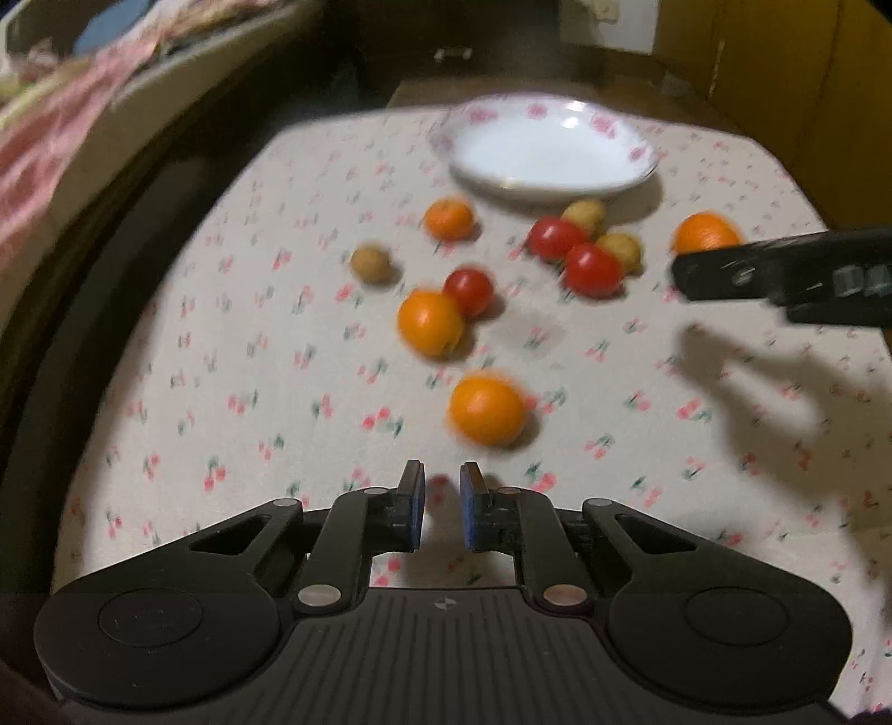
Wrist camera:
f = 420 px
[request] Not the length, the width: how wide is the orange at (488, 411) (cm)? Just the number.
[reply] 3.4
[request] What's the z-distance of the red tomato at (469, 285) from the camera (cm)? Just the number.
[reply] 21.4
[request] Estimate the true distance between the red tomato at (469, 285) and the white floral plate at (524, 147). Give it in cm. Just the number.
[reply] 19.8
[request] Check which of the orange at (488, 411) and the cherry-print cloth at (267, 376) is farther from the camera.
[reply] cherry-print cloth
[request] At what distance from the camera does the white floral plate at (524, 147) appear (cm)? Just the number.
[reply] 32.4
